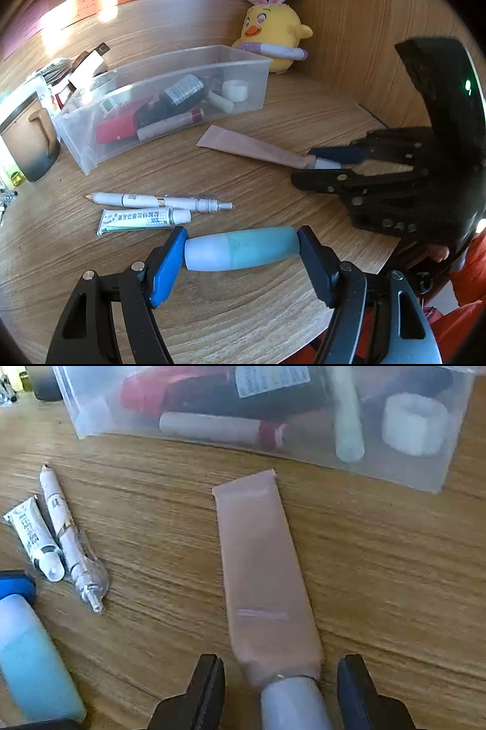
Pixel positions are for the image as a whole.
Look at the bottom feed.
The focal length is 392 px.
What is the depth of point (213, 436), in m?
0.22
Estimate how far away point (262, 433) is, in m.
0.20
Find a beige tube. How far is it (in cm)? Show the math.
Pixel: (266, 581)
Edge pixels: (229, 634), (312, 612)
Span in the image = sqrt((312 - 229)**2 + (634 - 612)**2) = 86 px
Actual span ~ 3.0 cm
Depth = focal length * actual span / span in the image = 392 * 3.0 / 86 = 13.7 cm
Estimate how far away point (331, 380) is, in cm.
16.3
